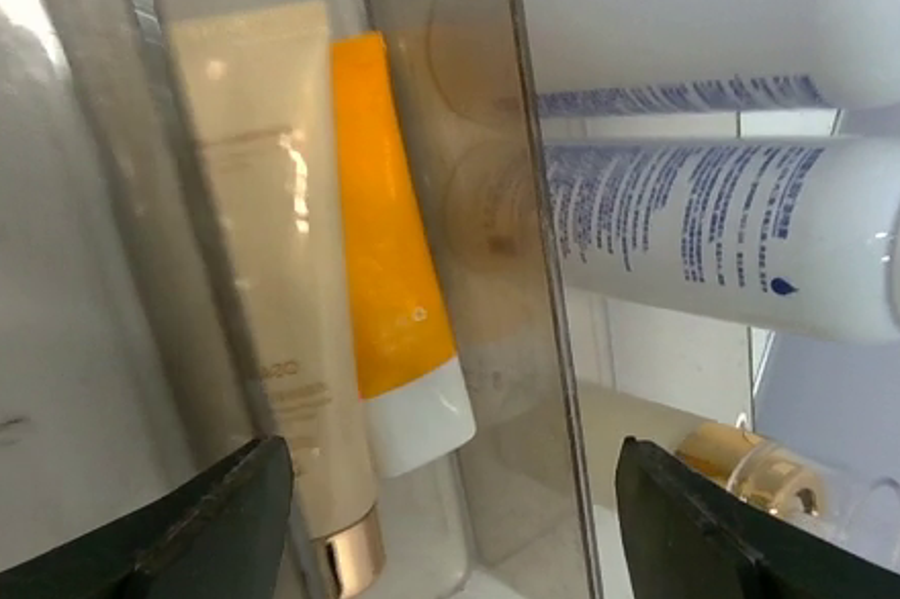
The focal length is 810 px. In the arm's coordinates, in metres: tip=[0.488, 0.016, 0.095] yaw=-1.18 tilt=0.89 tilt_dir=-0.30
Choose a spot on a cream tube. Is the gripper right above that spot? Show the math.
Cream tube: pixel (277, 283)
Where the gripper would land: (315, 391)
Offset right in the image: about -0.007 m
Offset up in the image: about 0.026 m
Image right, in the arm's axes = (cos(yaw), sin(yaw)) = (cos(-1.18), sin(-1.18)) = (0.381, -0.925)
Image up, in the arm's axes = (-sin(yaw), cos(yaw)) = (0.925, 0.381)
Move = offset right * image right + offset up * image up = -0.007 * (0.381, -0.925) + 0.026 * (0.925, 0.381) = (0.021, 0.016) m
Goal = tip + move = (0.488, 0.016) + (0.021, 0.016) = (0.509, 0.032) m
Length of the move = sqrt(0.021^2 + 0.016^2) = 0.026 m
Lined up (within 0.02 m)? 0.026 >= 0.02, so no
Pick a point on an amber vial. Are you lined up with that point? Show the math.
Amber vial: pixel (759, 473)
Where the gripper would land: (315, 391)
Offset right in the image: about 0.095 m
Offset up in the image: about -0.026 m
Image right, in the arm's axes = (cos(yaw), sin(yaw)) = (cos(-1.18), sin(-1.18)) = (0.381, -0.925)
Image up, in the arm's axes = (-sin(yaw), cos(yaw)) = (0.925, 0.381)
Move = offset right * image right + offset up * image up = 0.095 * (0.381, -0.925) + (-0.026) * (0.925, 0.381) = (0.012, -0.098) m
Goal = tip + move = (0.488, 0.016) + (0.012, -0.098) = (0.500, -0.082) m
Length of the move = sqrt(0.012^2 + (-0.098)^2) = 0.099 m
Lined up (within 0.02 m)? 0.099 >= 0.02, so no
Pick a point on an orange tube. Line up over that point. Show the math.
Orange tube: pixel (391, 252)
Where the gripper would land: (315, 391)
Offset right in the image: about 0.028 m
Offset up in the image: about 0.029 m
Image right, in the arm's axes = (cos(yaw), sin(yaw)) = (cos(-1.18), sin(-1.18)) = (0.381, -0.925)
Image up, in the arm's axes = (-sin(yaw), cos(yaw)) = (0.925, 0.381)
Move = offset right * image right + offset up * image up = 0.028 * (0.381, -0.925) + 0.029 * (0.925, 0.381) = (0.037, -0.015) m
Goal = tip + move = (0.488, 0.016) + (0.037, -0.015) = (0.525, 0.001) m
Length of the move = sqrt(0.037^2 + (-0.015)^2) = 0.040 m
Lined up already (within 0.02 m)? 0.040 >= 0.02, so no
